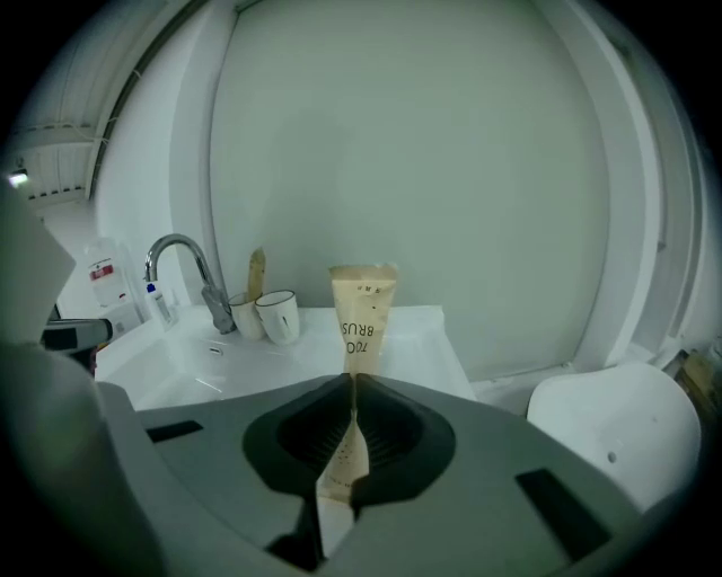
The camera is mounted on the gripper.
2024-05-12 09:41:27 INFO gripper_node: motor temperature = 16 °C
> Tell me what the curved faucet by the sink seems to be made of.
It seems to be made of shiny, chrome-like metal.
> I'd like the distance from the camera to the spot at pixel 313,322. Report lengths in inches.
14.2 in.
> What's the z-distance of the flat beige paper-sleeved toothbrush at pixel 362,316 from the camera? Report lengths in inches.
4.5 in.
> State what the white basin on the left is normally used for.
Washing hands or face
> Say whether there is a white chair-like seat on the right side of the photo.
Yes, a white, rounded seat is visible on the right.
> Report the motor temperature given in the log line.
16 °C
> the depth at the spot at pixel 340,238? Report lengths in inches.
17.6 in.
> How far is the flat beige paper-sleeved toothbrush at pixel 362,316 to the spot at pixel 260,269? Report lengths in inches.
11.9 in.
